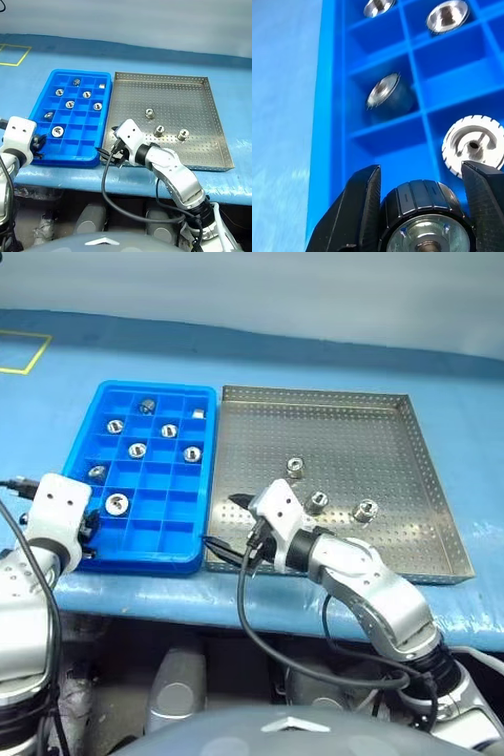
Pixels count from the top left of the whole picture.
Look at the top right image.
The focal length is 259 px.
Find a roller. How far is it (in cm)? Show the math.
Pixel: (428, 242)
Edge pixels: (379, 234), (474, 234)
Size in the image = 474 - 379 = 95 px
True size ≈ 3.2 cm
Distance from the camera = focal length * true size / size in the image = 259 * 3.2 / 95 = 8.7 cm
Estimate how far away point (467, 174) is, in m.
0.099
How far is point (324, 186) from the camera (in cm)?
12.9
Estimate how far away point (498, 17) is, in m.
0.171
